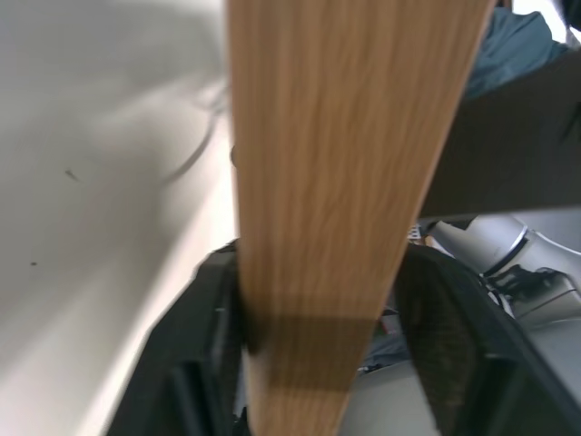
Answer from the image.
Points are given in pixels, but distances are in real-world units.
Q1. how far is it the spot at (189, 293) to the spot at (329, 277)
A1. about 29 mm

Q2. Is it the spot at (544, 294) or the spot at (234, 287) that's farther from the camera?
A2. the spot at (544, 294)

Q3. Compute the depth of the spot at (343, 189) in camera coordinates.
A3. about 61 mm

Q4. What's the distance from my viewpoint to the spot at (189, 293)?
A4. about 72 mm

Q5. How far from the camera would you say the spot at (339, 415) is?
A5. about 103 mm

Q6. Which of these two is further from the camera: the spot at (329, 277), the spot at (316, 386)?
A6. the spot at (316, 386)

